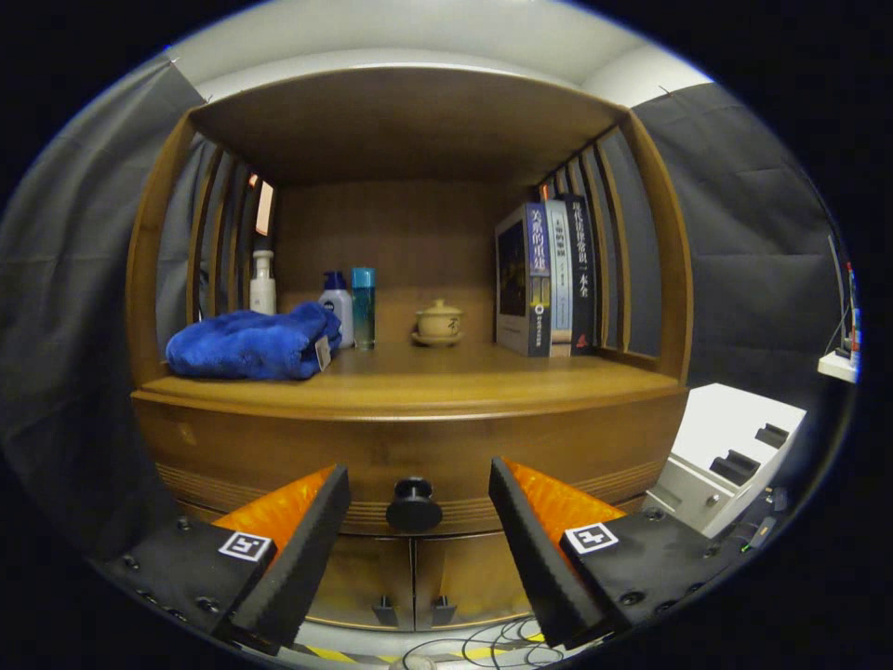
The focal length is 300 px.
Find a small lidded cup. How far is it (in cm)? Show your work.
Pixel: (440, 324)
Edge pixels: (415, 323), (460, 323)
Apparent span = 460 − 415 = 45 px
Real span ≈ 7.5 cm
Depth = focal length × real span / apparent span = 300 × 7.5 / 45 = 50.0 cm
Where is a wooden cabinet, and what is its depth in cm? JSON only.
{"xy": [408, 435], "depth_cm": 21.8}
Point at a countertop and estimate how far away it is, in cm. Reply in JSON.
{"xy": [455, 377], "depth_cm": 30.0}
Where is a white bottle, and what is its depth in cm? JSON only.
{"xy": [264, 283], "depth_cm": 45.6}
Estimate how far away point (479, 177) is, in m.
0.52
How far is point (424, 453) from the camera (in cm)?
22.1
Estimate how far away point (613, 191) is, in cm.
29.8
